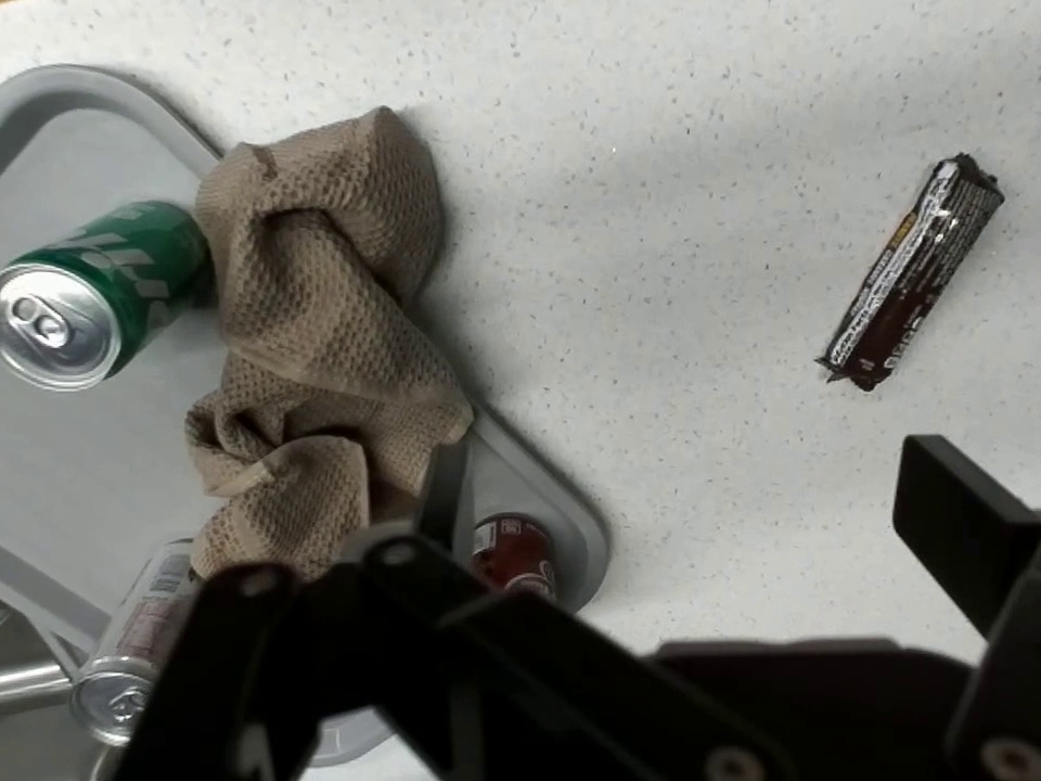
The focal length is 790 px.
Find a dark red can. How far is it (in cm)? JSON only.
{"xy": [517, 555], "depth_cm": 44.8}
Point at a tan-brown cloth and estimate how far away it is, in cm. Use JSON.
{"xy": [324, 282], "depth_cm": 35.6}
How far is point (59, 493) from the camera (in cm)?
46.6
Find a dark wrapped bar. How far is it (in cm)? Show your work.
Pixel: (914, 272)
Edge pixels: (842, 379), (978, 169)
Size in pixels = √((978 - 842)² + (379 - 169)²) = 250 px
Physical size ≈ 12.1 cm
Distance = focal length · physical size / size in pixels = 790 · 12.1 / 250 = 38.2 cm
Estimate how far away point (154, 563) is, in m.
0.47
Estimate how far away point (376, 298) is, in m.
0.36
